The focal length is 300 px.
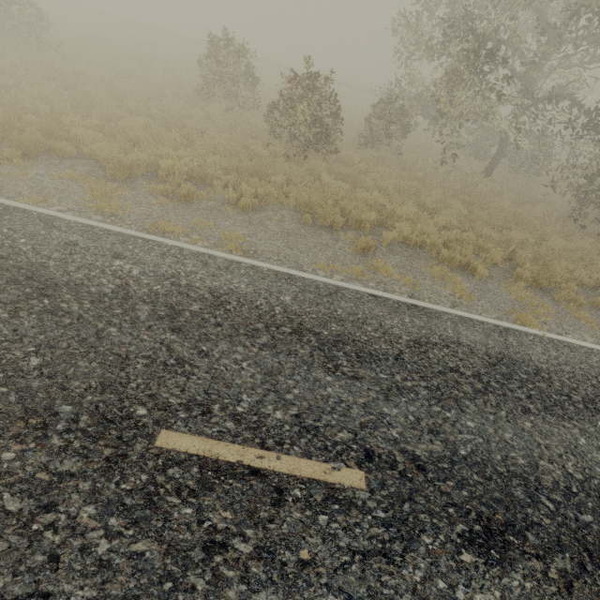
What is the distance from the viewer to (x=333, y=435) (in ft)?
11.6

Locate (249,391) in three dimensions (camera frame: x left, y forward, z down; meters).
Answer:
(0.62, 3.72, 1.13)

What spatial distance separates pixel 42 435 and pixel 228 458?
5.86ft

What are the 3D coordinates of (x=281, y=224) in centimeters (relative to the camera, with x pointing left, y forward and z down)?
(47, 773, -194)

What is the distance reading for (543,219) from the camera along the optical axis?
42.4 ft

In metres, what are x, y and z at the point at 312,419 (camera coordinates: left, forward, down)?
(-0.15, 3.63, 1.45)

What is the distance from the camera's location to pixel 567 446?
415 cm

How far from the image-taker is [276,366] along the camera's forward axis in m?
4.10

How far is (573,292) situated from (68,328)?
11328mm

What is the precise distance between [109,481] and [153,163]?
823 centimetres

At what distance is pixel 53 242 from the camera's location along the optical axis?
16.6ft

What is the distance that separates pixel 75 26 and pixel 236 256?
3295 cm

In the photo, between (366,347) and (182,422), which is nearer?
(182,422)

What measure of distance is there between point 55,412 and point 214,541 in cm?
205

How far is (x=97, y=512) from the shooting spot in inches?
101

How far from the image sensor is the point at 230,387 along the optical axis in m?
3.70

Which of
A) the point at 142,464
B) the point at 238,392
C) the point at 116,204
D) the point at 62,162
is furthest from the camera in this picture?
the point at 62,162

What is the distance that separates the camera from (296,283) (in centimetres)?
571

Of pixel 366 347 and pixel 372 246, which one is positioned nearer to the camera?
pixel 366 347

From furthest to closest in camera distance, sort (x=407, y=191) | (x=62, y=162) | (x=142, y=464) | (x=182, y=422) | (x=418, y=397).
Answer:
(x=407, y=191), (x=62, y=162), (x=418, y=397), (x=182, y=422), (x=142, y=464)

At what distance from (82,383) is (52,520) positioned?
130 centimetres

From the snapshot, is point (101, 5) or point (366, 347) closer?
point (366, 347)

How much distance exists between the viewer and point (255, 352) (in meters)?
4.19
